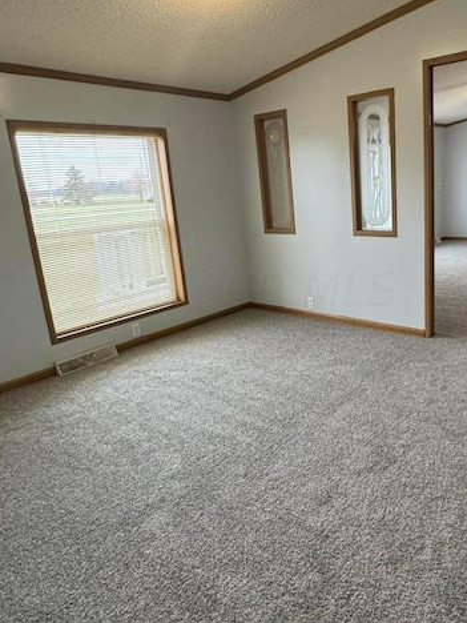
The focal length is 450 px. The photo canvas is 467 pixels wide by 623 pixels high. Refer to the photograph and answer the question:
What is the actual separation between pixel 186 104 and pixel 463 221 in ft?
20.7

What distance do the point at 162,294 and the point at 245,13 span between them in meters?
2.58

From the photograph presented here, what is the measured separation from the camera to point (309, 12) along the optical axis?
10.2 ft

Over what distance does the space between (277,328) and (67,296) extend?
6.11 feet

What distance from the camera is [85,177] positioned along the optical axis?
396cm

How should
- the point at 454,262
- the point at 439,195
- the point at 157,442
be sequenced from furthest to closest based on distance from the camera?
the point at 439,195 → the point at 454,262 → the point at 157,442

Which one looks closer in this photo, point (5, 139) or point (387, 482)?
point (387, 482)

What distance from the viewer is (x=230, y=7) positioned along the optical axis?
2919 millimetres

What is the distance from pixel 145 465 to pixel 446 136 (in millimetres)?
8371

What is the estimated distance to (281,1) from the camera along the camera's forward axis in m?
2.91

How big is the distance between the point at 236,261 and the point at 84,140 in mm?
1917

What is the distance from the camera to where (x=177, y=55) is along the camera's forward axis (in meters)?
3.58

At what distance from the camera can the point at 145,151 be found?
427 cm

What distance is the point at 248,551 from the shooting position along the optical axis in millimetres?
1809

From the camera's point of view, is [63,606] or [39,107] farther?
[39,107]

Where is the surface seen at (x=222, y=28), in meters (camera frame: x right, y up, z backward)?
(-0.05, 2.07, -3.21)

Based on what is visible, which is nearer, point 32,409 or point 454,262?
point 32,409

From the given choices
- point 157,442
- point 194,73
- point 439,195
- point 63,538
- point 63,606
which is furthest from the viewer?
point 439,195

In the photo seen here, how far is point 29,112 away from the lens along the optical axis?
356 cm

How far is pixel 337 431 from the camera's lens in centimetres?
248

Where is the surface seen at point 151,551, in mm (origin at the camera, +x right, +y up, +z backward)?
(-300, -942, -1916)

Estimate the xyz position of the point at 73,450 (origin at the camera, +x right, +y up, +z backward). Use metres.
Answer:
(-0.86, -0.77, -2.76)

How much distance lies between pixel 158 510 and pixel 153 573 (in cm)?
34
